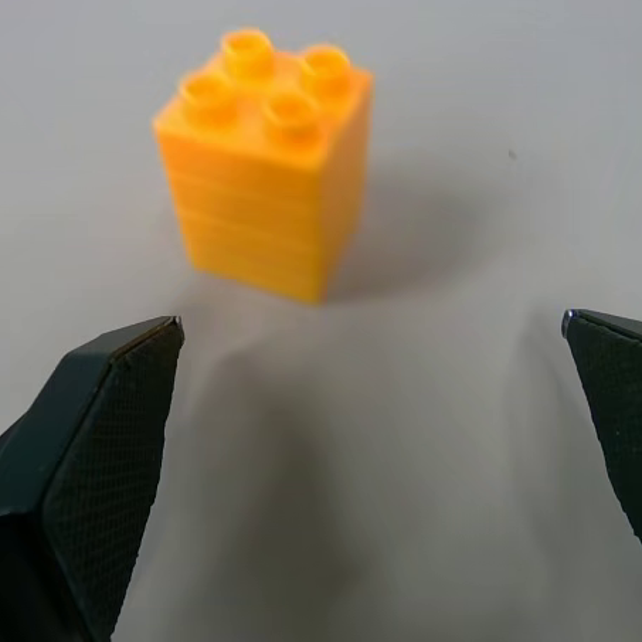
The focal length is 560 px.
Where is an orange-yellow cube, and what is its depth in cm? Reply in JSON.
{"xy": [262, 131], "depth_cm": 9.7}
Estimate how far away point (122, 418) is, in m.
0.071
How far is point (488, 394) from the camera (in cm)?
11.0
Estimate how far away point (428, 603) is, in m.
0.087
